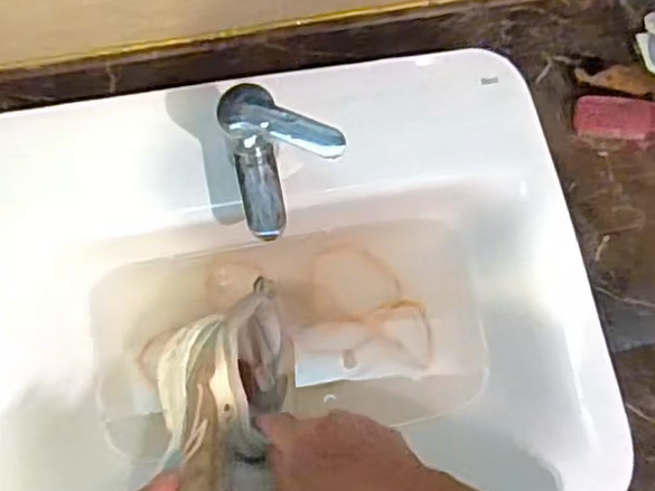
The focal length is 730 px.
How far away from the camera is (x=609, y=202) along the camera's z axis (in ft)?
2.619

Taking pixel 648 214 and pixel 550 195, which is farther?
pixel 648 214

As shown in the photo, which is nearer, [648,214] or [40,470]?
[40,470]

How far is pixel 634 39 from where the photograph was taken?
0.842 meters

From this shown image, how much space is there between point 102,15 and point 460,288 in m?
0.437

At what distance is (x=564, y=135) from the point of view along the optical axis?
0.817 metres

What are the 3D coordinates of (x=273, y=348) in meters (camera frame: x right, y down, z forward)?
(-0.045, 0.087, 0.621)

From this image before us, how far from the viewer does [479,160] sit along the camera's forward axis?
70.6cm

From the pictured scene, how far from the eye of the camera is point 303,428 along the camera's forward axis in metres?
0.513

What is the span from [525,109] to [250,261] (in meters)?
0.314

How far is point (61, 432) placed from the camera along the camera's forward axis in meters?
0.662

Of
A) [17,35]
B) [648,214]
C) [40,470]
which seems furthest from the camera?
[648,214]

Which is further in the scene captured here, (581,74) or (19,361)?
(581,74)

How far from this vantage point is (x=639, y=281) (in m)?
0.767

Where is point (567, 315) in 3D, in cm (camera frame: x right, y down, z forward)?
(21.8, 6.4, 66.0)

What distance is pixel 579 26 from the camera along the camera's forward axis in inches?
31.94

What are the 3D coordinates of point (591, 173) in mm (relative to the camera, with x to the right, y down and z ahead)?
(295, -80, 807)

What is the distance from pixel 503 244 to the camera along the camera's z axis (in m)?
0.690

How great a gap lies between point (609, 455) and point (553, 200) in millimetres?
232

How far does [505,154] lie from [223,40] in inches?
12.12

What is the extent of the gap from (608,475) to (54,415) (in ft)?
1.592

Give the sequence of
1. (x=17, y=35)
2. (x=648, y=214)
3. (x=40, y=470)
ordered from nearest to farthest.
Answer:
(x=40, y=470)
(x=17, y=35)
(x=648, y=214)

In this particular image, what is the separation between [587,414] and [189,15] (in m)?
0.523
